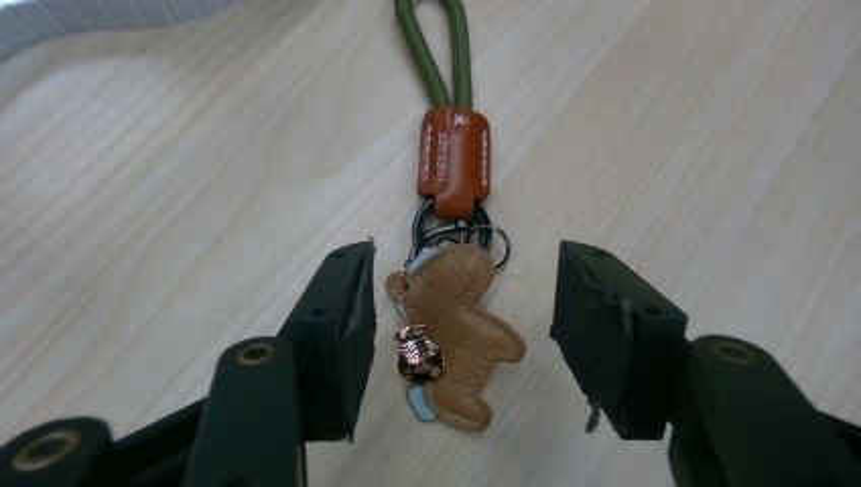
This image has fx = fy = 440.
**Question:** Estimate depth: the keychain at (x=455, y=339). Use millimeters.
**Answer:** 136 millimeters

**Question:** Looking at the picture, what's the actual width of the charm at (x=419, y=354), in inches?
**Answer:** 0.5 inches

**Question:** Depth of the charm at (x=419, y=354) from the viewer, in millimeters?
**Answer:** 137 millimeters

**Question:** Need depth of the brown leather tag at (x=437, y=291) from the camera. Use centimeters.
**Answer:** 13.8 centimeters

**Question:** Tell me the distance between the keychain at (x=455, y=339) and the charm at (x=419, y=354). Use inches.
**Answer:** 0.5 inches

